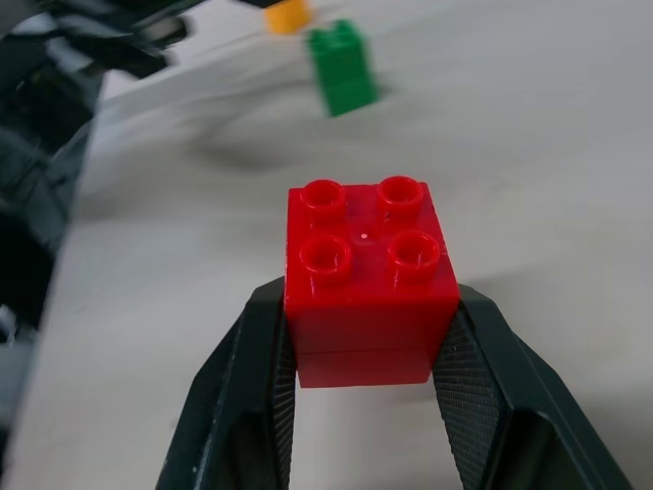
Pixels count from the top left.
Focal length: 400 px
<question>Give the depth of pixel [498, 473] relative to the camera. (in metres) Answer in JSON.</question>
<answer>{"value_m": 0.063}</answer>
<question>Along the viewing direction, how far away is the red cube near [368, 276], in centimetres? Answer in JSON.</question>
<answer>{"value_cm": 7.3}</answer>
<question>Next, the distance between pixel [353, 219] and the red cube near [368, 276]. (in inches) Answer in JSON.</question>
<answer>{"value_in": 0.5}</answer>
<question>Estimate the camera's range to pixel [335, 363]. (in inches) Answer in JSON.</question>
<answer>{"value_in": 3.3}</answer>
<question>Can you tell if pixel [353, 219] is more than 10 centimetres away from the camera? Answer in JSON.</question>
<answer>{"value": false}</answer>
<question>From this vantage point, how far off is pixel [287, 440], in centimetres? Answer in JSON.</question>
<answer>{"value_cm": 7.0}</answer>
